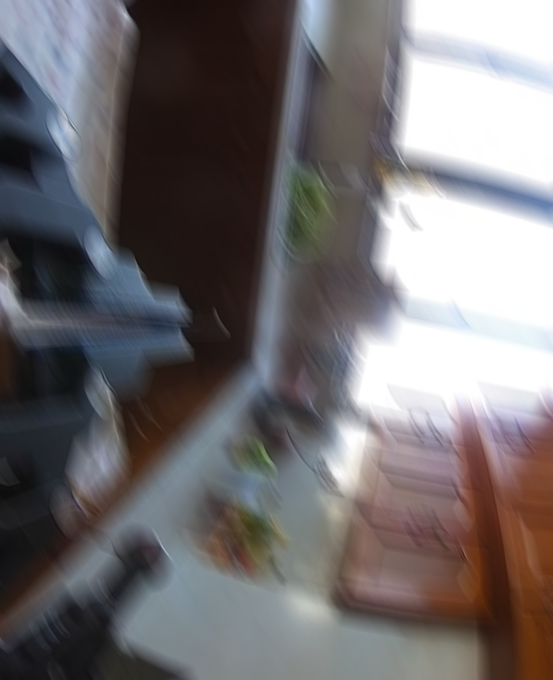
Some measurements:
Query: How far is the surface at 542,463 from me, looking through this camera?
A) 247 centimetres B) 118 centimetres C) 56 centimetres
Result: B)
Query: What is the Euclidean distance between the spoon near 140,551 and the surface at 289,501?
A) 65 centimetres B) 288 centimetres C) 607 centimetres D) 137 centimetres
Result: D)
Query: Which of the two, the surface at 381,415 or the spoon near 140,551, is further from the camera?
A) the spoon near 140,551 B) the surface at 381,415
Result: B)
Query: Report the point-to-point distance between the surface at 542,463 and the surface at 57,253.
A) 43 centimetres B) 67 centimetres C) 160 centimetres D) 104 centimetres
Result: C)
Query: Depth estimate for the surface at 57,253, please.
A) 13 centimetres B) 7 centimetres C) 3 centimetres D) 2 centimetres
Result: B)
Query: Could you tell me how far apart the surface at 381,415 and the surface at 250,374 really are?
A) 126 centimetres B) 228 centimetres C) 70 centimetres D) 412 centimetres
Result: C)
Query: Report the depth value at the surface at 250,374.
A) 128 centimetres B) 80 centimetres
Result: A)
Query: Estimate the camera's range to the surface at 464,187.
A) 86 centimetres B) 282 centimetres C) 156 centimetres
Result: C)
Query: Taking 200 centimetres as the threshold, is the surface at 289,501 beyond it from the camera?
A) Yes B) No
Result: B)
